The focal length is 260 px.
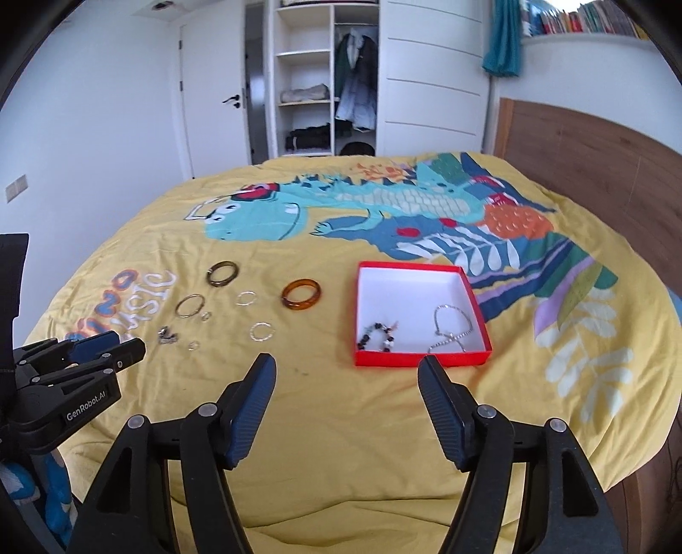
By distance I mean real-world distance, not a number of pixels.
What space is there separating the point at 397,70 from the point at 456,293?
1495 millimetres

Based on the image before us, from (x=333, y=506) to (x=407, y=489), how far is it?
0.278 feet

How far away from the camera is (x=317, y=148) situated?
5.300 ft

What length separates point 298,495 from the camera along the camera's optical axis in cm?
22.5

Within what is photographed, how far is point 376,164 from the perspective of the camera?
1.142 metres

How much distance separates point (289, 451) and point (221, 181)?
120.7cm

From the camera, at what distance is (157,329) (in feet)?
1.320

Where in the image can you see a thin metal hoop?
(190, 306)

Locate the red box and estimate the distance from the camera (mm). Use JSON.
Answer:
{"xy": [464, 359], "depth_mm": 345}

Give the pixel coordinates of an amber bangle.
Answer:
(301, 295)

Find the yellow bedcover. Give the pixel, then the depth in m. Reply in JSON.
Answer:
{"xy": [342, 427], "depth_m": 0.293}

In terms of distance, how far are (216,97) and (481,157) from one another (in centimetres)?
193.5

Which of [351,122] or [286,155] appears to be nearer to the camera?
[351,122]

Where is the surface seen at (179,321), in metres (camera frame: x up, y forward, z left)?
(-0.058, 0.428, 0.322)

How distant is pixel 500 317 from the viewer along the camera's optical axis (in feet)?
1.374

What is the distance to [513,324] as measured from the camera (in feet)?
1.324

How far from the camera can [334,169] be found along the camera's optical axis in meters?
1.070

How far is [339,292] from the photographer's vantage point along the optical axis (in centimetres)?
48.2

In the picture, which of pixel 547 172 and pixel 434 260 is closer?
pixel 434 260

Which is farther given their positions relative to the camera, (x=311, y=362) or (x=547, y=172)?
(x=547, y=172)

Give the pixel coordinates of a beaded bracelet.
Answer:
(377, 336)

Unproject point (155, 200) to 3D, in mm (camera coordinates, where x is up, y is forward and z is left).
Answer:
(464, 1030, 985)

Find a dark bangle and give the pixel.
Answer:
(222, 272)
